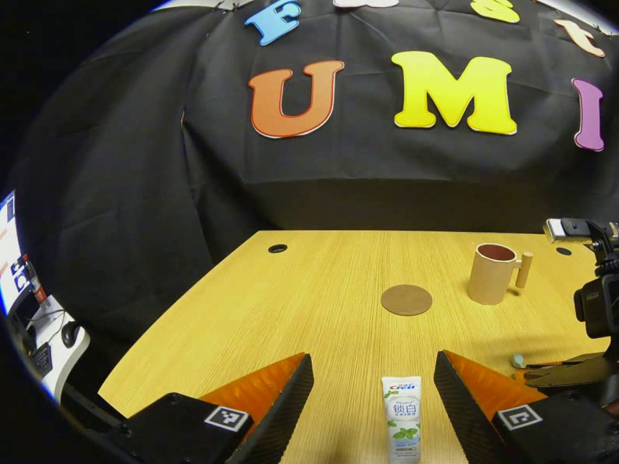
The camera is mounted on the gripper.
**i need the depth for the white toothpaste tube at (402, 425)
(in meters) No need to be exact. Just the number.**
0.17

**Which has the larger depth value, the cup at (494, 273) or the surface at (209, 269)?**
surface at (209, 269)

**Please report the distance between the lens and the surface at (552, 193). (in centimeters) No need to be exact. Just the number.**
46

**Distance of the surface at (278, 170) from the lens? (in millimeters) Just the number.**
726

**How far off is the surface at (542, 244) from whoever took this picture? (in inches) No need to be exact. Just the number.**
18

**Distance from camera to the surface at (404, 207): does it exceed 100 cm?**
no

